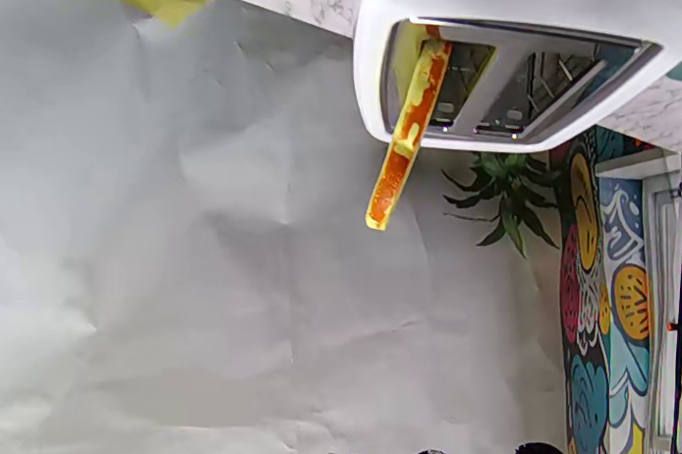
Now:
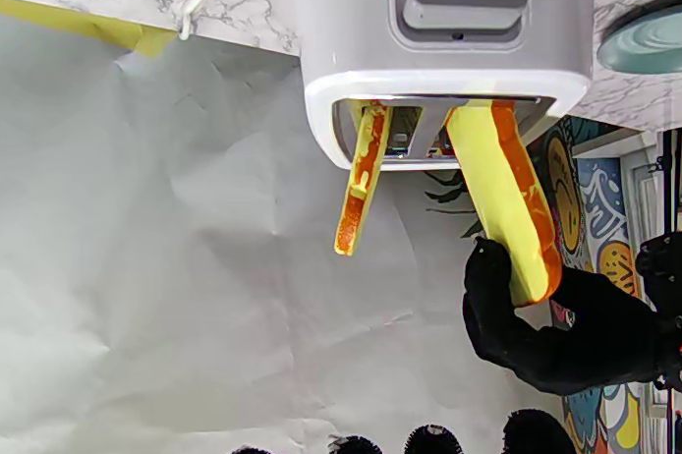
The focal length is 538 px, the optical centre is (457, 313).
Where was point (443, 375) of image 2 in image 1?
[448, 388]
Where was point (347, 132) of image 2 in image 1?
[397, 75]
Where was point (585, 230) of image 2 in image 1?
[602, 250]
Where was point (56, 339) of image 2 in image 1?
[40, 313]
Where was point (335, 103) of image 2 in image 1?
[393, 27]
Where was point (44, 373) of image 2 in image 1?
[23, 349]
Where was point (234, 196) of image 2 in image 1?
[245, 180]
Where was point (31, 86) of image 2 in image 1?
[42, 41]
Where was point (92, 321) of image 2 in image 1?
[82, 298]
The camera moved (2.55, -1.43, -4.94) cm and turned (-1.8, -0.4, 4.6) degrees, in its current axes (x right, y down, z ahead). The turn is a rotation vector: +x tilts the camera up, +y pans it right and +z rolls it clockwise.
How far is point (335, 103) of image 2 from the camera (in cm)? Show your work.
Same point in image 1: (393, 27)
Lens distortion: small
With the camera's turn undone = (393, 27) rotated by (1.8, 0.4, -4.6) degrees = (372, 11)
Shift in y = 11 − 103 = -92 px
Pixels from centre = 11 − 313 = -302 px
Depth = (focal length × move down − pixels from centre × move ahead) / shift = (538 × (-1.43) − (-302) × (-4.94)) / (-92) = (-769.34 − 1491.88) / (-92) = -2261.22 / (-92) = 24.6 cm
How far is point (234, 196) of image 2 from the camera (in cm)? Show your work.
Same point in image 1: (245, 180)
Lens distortion: small
With the camera's turn undone = (245, 180) rotated by (1.8, 0.4, -4.6) degrees = (237, 180)
Shift in y = 180 − 196 = -16 px
Pixels from centre = 180 − 313 = -133 px
Depth = (focal length × move down − pixels from centre × move ahead) / shift = (538 × (-1.43) − (-133) × (-4.94)) / (-16) = (-769.34 − 657.02) / (-16) = -1426.36 / (-16) = 89.1 cm
